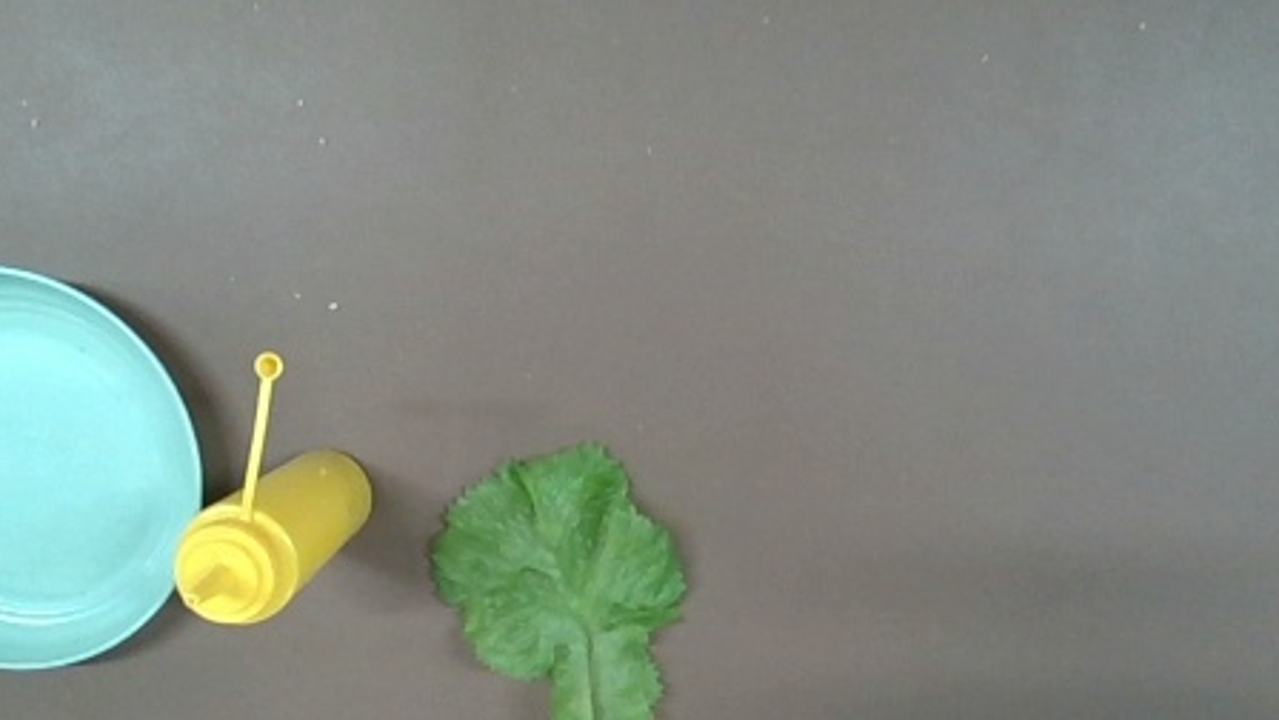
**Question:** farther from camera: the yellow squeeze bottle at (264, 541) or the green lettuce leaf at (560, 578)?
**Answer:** the green lettuce leaf

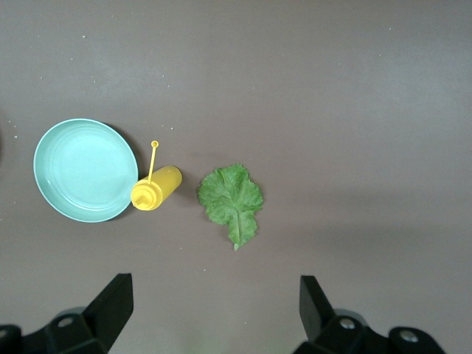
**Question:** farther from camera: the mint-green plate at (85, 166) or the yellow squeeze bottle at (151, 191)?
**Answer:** the mint-green plate

